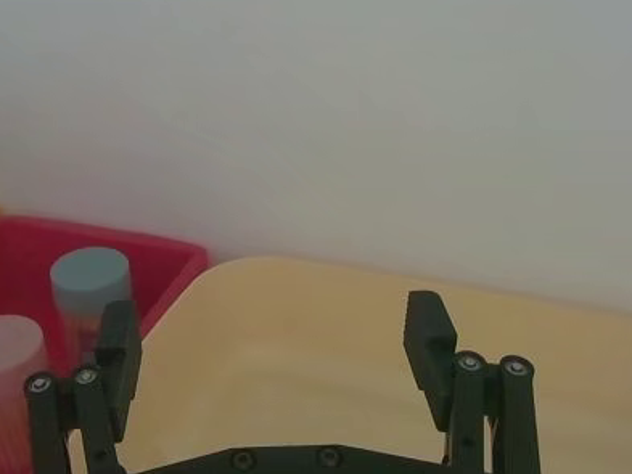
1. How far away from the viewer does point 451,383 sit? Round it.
~15 centimeters
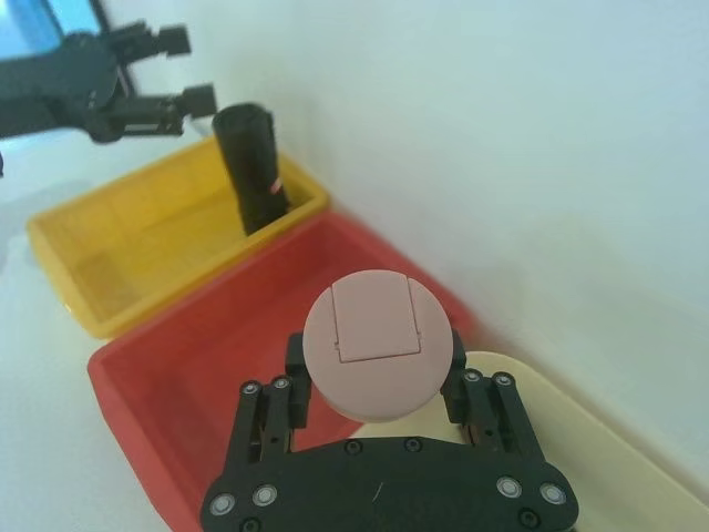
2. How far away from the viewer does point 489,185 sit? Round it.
~27 centimeters
